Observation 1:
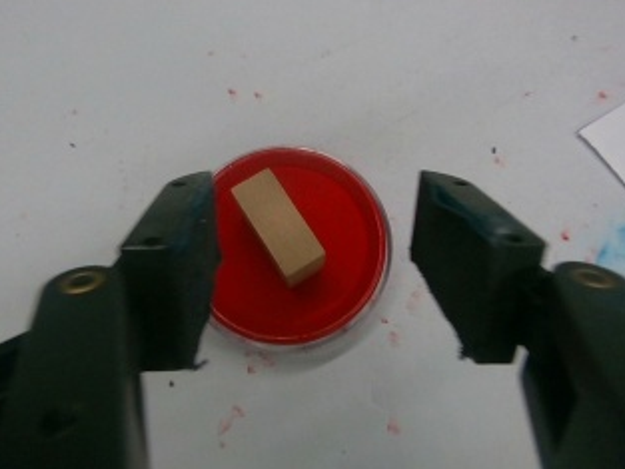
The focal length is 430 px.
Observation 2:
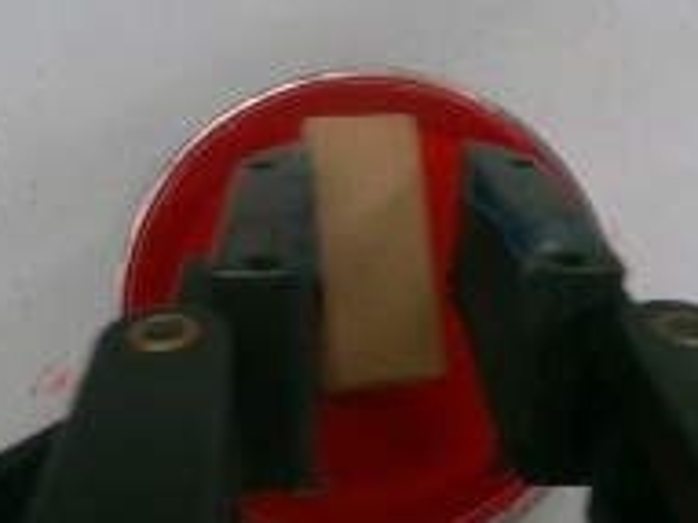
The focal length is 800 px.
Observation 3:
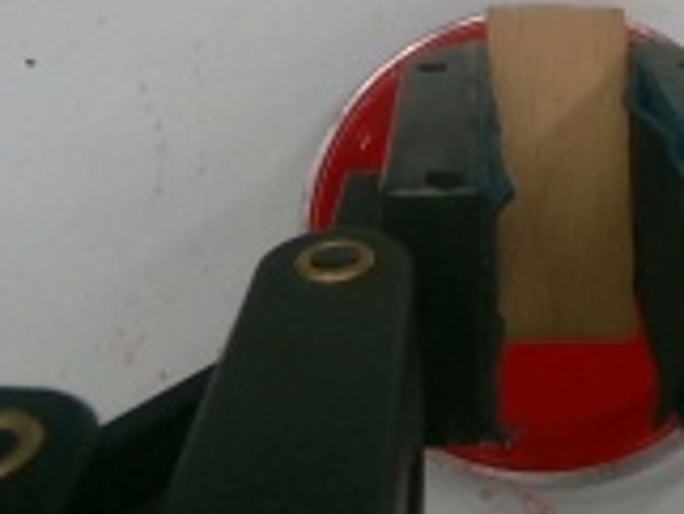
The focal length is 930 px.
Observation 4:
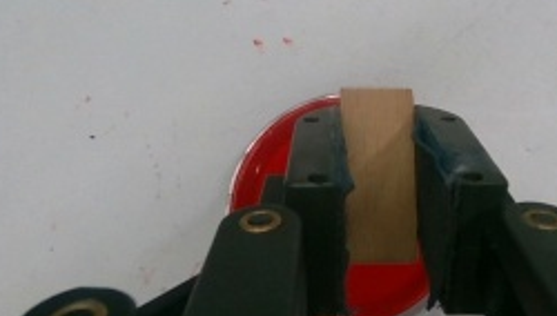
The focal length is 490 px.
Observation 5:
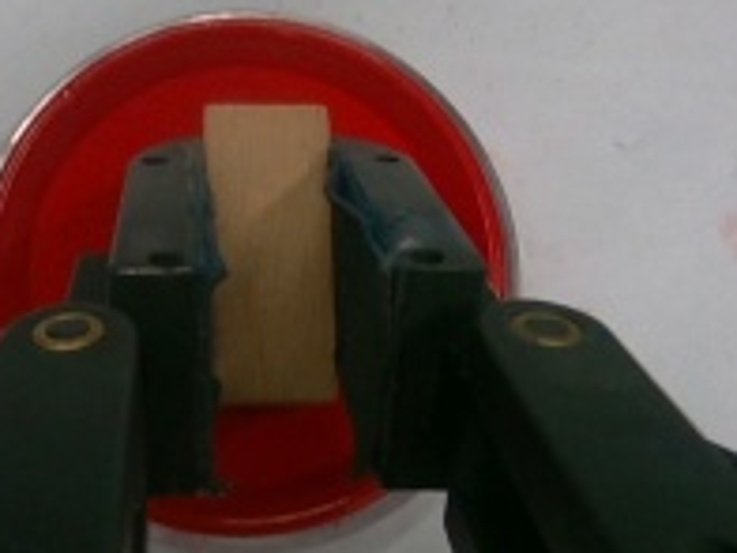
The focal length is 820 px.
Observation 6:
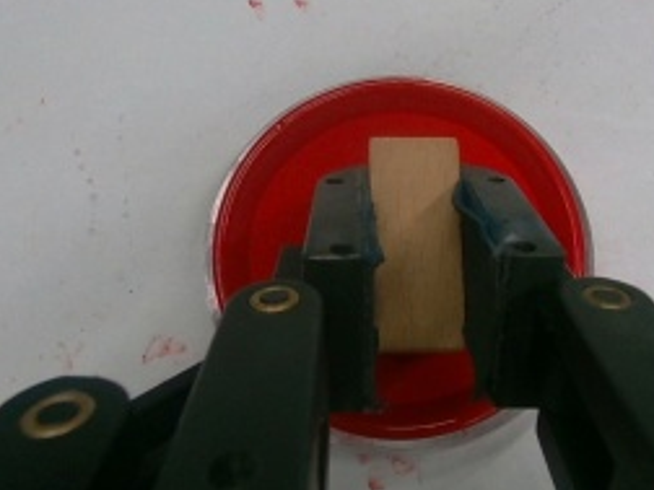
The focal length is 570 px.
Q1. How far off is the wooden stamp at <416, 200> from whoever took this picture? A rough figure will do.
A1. 0.10 m.

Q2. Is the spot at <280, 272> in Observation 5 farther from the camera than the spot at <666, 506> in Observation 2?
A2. Yes.

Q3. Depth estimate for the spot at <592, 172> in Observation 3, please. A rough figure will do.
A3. 0.10 m.

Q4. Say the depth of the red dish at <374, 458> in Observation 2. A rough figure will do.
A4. 0.12 m.

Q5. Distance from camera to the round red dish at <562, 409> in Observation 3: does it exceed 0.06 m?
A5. Yes.

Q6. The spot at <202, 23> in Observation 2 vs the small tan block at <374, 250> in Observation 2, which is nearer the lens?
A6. The small tan block at <374, 250> in Observation 2.

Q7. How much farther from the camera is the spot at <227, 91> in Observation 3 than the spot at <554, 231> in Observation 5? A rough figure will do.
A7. 0.04 m.

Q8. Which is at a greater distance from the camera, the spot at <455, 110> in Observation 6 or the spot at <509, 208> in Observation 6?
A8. The spot at <455, 110> in Observation 6.

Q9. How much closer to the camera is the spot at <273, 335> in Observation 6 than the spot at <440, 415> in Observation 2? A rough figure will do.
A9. 0.05 m.

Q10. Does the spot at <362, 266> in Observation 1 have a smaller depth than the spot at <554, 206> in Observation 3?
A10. No.

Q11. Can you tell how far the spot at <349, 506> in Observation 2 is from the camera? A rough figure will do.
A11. 0.12 m.

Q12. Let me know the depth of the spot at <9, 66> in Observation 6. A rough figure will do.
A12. 0.15 m.

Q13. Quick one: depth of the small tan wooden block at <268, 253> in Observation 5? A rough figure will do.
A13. 0.10 m.

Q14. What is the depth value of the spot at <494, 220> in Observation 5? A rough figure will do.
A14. 0.12 m.

